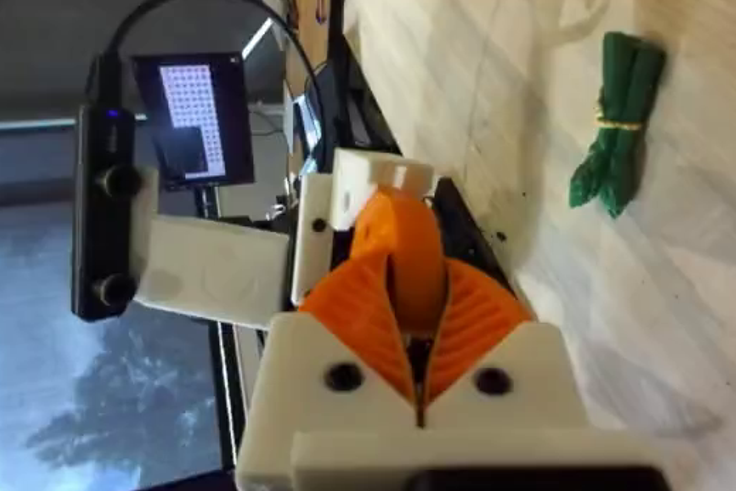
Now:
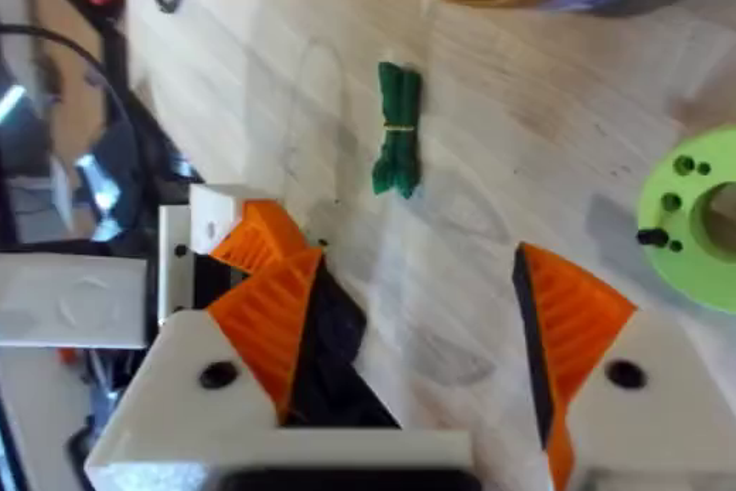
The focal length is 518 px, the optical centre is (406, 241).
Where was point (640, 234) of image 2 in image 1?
out of view
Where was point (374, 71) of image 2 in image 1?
[595, 39]
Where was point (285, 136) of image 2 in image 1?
[477, 104]
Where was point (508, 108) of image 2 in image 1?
out of view
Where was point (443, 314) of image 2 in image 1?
[636, 372]
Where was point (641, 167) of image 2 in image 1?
out of view
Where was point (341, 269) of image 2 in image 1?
[519, 270]
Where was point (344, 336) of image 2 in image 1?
hidden
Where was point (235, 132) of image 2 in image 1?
[428, 90]
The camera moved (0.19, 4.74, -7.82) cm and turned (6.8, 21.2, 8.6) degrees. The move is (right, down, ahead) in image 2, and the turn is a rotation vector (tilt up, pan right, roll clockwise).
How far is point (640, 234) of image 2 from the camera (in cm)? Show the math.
In image 1: out of view, so can't triangulate
Estimated depth ≈ 26.0 cm
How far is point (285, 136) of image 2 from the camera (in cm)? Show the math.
In image 1: (477, 104)
Lens distortion: small
Without the rotation = (477, 104) rotated by (-6.8, -21.2, -8.6) degrees = (267, 172)
Disparity in y = 172 − 136 = 36 px
Pixels from centre = 172 − 241 = -69 px
Depth = (focal length × move down − pixels from centre × move ahead) / disparity = (518 × 4.74 − (-69) × (-7.82)) / 36 = (2455.32 − 539.58) / 36 = 1915.74 / 36 = 53.2 cm
